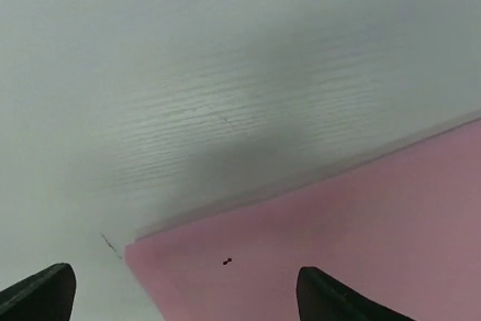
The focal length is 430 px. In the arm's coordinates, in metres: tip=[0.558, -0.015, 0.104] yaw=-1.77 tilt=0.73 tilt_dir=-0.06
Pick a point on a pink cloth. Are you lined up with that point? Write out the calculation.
Pink cloth: pixel (440, 229)
Where the gripper would land if lowered straight down: (207, 236)
Offset right in the picture ≈ 0.109 m
Offset up in the picture ≈ 0.007 m
Picture right, in the arm's axes = (cos(yaw), sin(yaw)) = (cos(-1.77), sin(-1.77)) = (-0.198, -0.980)
Picture up, in the arm's axes = (-sin(yaw), cos(yaw)) = (0.980, -0.198)
Move = offset right × picture right + offset up × picture up = 0.109 × (-0.198, -0.980) + 0.007 × (0.980, -0.198) = (-0.015, -0.108) m
Target = tip + move = (0.558, -0.015) + (-0.015, -0.108) = (0.543, -0.123) m
Length of the move = √((-0.015)² + (-0.108)²) = 0.109 m
Lined up (within 0.02 m)? 0.109 ≥ 0.02, so no
